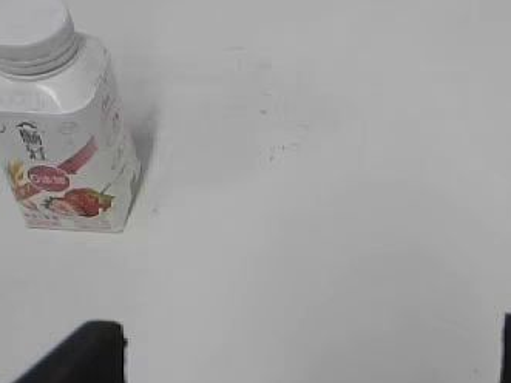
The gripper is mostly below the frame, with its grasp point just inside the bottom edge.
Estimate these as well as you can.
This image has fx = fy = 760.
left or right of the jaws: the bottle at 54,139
left
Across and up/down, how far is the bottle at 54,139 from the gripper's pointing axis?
11.9 centimetres left and 4.2 centimetres down.
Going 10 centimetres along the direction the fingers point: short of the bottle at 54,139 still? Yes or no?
Yes.
